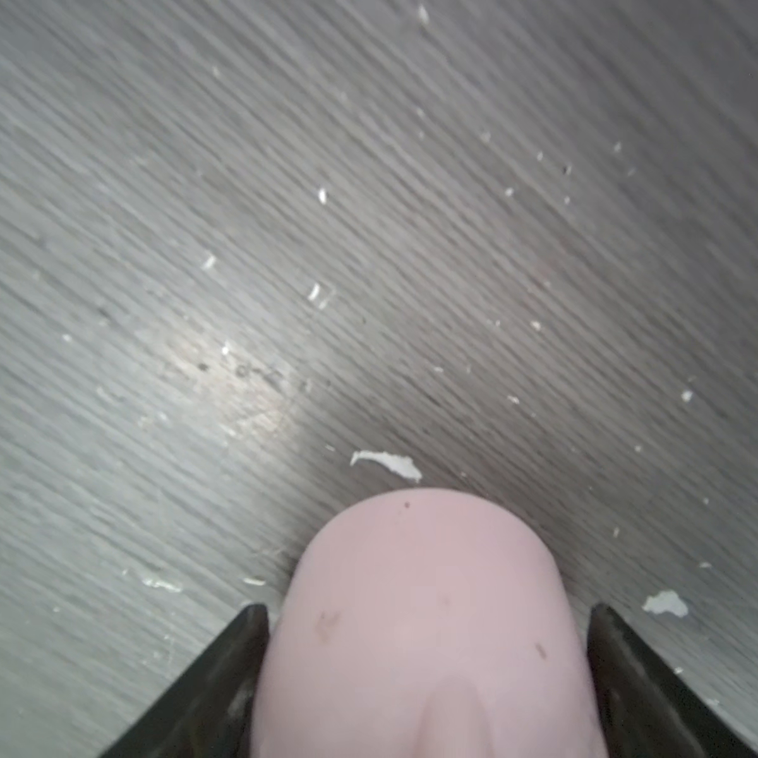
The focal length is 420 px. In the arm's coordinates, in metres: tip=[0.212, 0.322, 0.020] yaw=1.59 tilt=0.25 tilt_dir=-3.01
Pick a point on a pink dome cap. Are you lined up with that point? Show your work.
Pink dome cap: at (428, 552)
Where the gripper would land: (437, 599)
Error right in the image ≈ -0.002 m
Error up in the image ≈ 0.024 m
Image right, in the arm's axes = (cos(yaw), sin(yaw)) = (cos(1.59), sin(1.59)) = (-0.019, 1.000)
Image up, in the arm's axes = (-sin(yaw), cos(yaw)) = (-1.000, -0.019)
Move = error right · image right + error up · image up = -0.002 · (-0.019, 1.000) + 0.024 · (-1.000, -0.019) = (-0.024, -0.002) m
Goal = tip + move = (0.212, 0.322) + (-0.024, -0.002) = (0.188, 0.320) m
Distance to move = √((-0.024)² + (-0.002)²) = 0.024 m
Lined up (within 0.02 m)? 0.024 ≥ 0.02, so no
